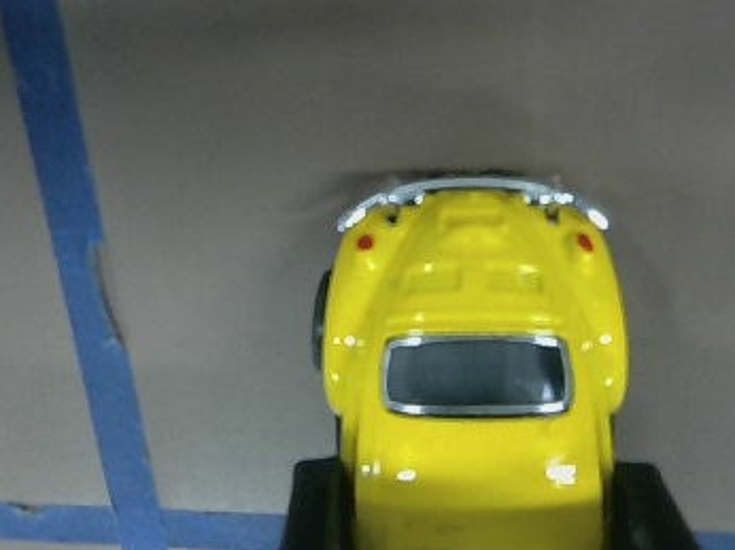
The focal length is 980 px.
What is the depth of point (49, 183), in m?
0.170
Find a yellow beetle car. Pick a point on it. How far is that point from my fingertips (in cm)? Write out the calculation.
Where the fingertips would meet: pixel (473, 523), depth ≈ 16.0 cm
Yellow beetle car: pixel (468, 336), depth ≈ 13.8 cm
Forward = object depth - fingertip depth = 13.8 - 16.0 = -2.2 cm
Right of the fingertips ≈ -0.2 cm
Down from the fingertips ≈ -3.4 cm
Distance = √(forward² + right² + down²) = √((-2.2)² + (-0.2)² + (-3.4)²) = 4.1 cm
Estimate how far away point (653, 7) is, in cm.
14.5
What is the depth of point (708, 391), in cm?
17.1
